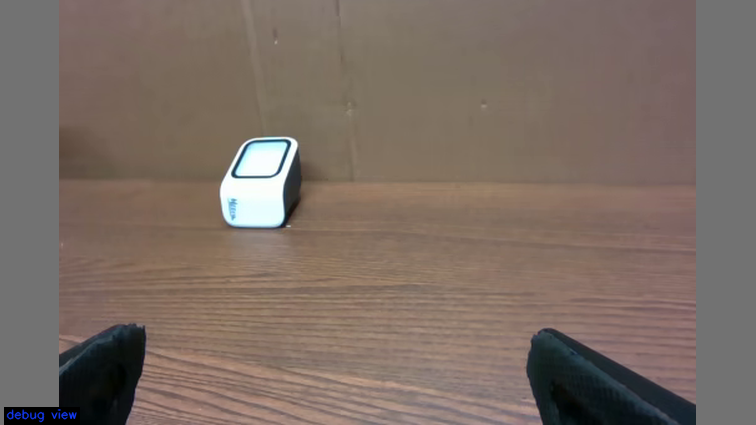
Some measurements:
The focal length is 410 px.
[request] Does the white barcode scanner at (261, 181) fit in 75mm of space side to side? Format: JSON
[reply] {"estimate": false}
